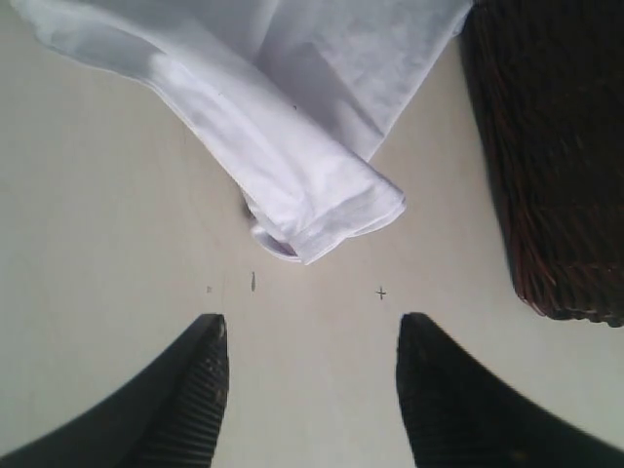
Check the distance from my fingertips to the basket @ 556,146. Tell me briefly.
The straight-line distance between the gripper tips and the basket @ 556,146 is 304 millimetres.

